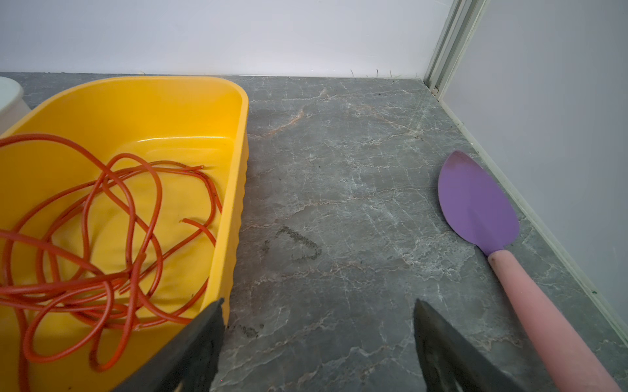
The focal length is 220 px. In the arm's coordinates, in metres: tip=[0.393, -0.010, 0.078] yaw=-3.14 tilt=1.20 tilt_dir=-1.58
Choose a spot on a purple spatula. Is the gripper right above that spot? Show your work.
Purple spatula: at (476, 207)
Going straight down, the gripper lands at: (312, 343)
Offset right in the picture: about 0.155 m
Offset up in the picture: about 0.101 m
Picture right, in the arm's axes = (cos(yaw), sin(yaw)) = (cos(-3.14), sin(-3.14)) = (-1.000, -0.002)
Picture up, in the arm's axes = (-sin(yaw), cos(yaw)) = (0.002, -1.000)
Move = offset right * picture right + offset up * picture up = 0.155 * (-1.000, -0.002) + 0.101 * (0.002, -1.000) = (-0.155, -0.101) m
Target = tip + move = (0.393, -0.010) + (-0.155, -0.101) = (0.238, -0.111) m
Length of the move = sqrt((-0.155)^2 + (-0.101)^2) = 0.185 m
Lined up (within 0.02 m)? 0.185 >= 0.02, so no
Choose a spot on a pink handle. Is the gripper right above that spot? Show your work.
Pink handle: at (576, 370)
Going straight down, the gripper lands at: (312, 343)
Offset right in the picture: about 0.141 m
Offset up in the picture: about -0.016 m
Picture right, in the arm's axes = (cos(yaw), sin(yaw)) = (cos(-3.14), sin(-3.14)) = (-1.000, -0.002)
Picture up, in the arm's axes = (-sin(yaw), cos(yaw)) = (0.002, -1.000)
Move = offset right * picture right + offset up * picture up = 0.141 * (-1.000, -0.002) + (-0.016) * (0.002, -1.000) = (-0.141, 0.016) m
Target = tip + move = (0.393, -0.010) + (-0.141, 0.016) = (0.252, 0.006) m
Length of the move = sqrt((-0.141)^2 + 0.016^2) = 0.142 m
Lined up (within 0.02 m)? 0.142 >= 0.02, so no
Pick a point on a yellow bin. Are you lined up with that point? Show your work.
Yellow bin: at (177, 119)
Going straight down, the gripper lands at: (312, 343)
Offset right in the picture: about -0.148 m
Offset up in the picture: about 0.185 m
Picture right, in the arm's axes = (cos(yaw), sin(yaw)) = (cos(-3.14), sin(-3.14)) = (-1.000, -0.002)
Picture up, in the arm's axes = (-sin(yaw), cos(yaw)) = (0.002, -1.000)
Move = offset right * picture right + offset up * picture up = -0.148 * (-1.000, -0.002) + 0.185 * (0.002, -1.000) = (0.148, -0.185) m
Target = tip + move = (0.393, -0.010) + (0.148, -0.185) = (0.541, -0.195) m
Length of the move = sqrt(0.148^2 + (-0.185)^2) = 0.237 m
Lined up (within 0.02 m)? 0.237 >= 0.02, so no
